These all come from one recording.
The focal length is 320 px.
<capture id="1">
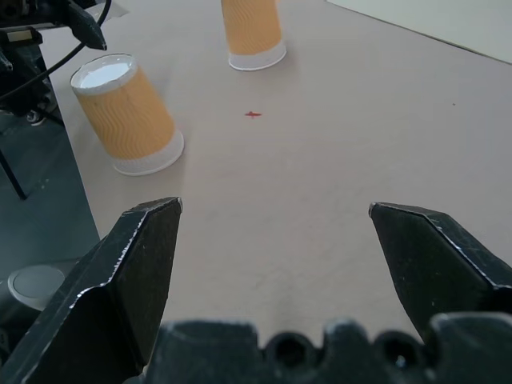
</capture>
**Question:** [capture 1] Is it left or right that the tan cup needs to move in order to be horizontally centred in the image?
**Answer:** Right.

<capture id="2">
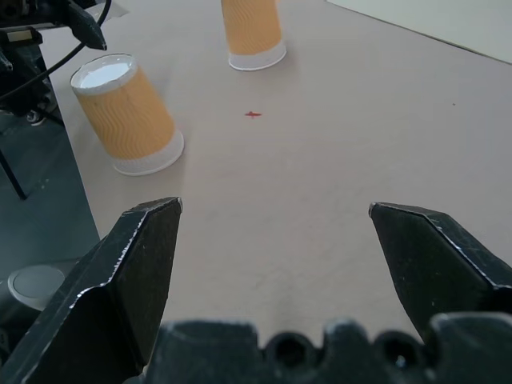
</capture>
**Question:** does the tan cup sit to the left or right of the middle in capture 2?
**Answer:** Left.

